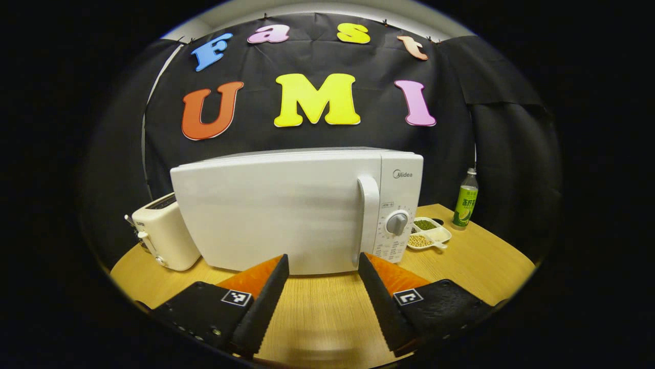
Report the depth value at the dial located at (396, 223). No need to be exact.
23 cm

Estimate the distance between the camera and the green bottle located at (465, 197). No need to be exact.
34 cm

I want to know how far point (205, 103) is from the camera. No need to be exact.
48 cm

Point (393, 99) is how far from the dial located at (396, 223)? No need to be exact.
63 cm

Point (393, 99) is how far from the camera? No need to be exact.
58 cm

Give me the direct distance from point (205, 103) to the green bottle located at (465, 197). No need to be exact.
103 cm

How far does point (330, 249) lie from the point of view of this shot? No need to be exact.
24 cm

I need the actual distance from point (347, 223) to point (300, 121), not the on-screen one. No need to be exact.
50 cm

